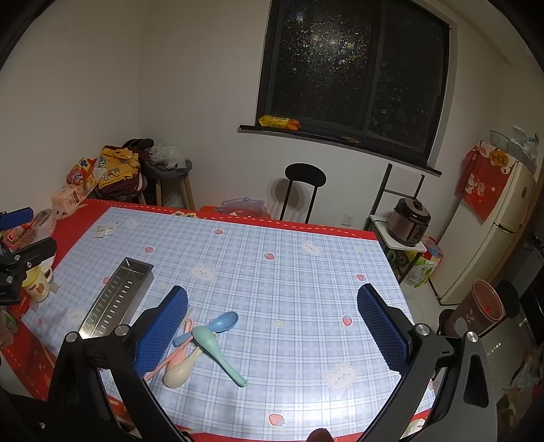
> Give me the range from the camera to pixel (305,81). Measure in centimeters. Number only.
111.0
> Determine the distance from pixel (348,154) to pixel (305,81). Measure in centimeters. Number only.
57.2
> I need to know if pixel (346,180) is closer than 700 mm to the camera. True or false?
False.
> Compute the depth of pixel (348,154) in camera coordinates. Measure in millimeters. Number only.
1274
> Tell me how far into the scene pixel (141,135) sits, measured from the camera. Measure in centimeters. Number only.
120.3
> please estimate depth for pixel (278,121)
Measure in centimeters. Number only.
117.7
